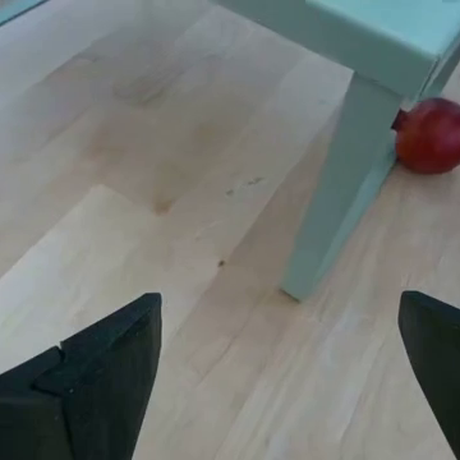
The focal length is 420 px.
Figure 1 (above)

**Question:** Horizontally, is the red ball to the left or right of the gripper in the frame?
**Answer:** right

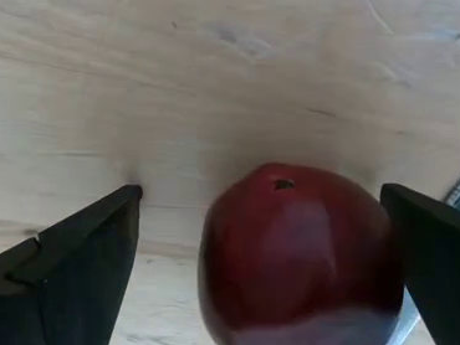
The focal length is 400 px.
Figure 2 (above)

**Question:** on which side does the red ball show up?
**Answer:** right

